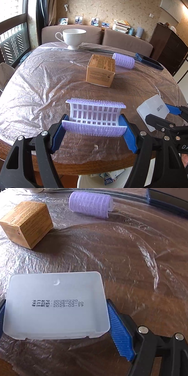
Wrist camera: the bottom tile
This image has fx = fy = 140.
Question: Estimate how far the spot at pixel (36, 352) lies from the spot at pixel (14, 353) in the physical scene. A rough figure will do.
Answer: I'd say 25 mm.

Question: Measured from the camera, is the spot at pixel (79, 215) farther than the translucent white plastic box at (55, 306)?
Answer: yes

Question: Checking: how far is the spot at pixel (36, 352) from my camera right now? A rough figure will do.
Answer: The camera is 120 mm from the spot at pixel (36, 352).

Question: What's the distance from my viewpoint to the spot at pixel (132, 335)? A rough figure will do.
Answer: That's 79 mm.

